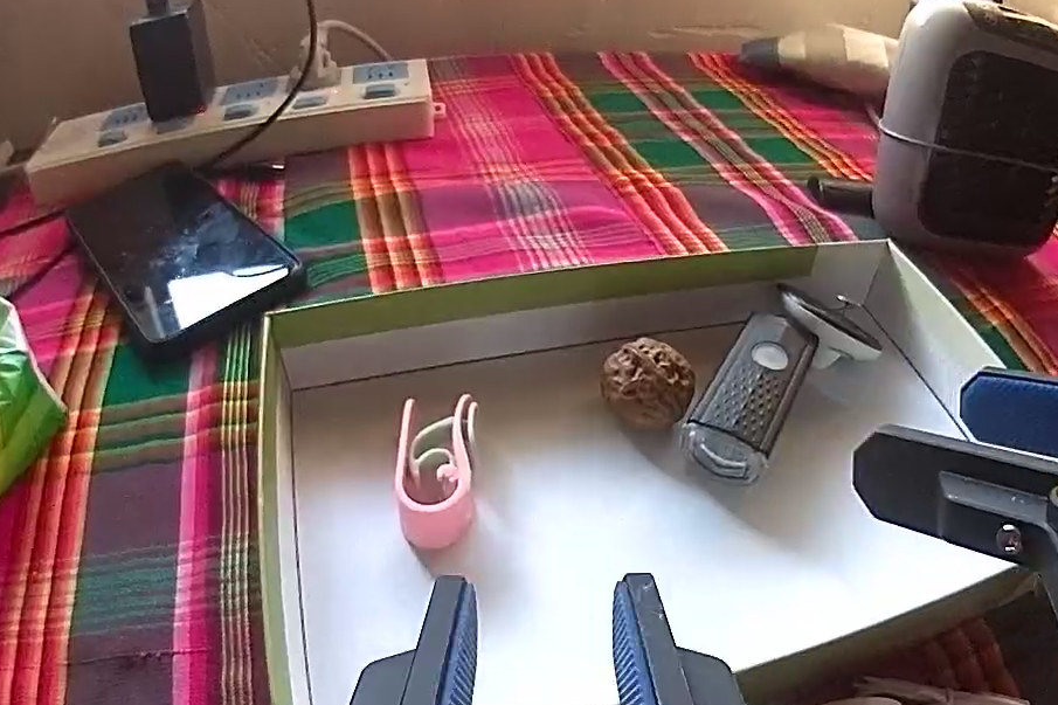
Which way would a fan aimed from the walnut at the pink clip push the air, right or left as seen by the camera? Left
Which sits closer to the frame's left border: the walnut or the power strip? The power strip
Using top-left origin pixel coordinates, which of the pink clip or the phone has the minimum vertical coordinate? The phone
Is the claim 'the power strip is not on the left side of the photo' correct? No
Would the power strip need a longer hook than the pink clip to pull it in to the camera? Yes
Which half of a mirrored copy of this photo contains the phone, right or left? Right
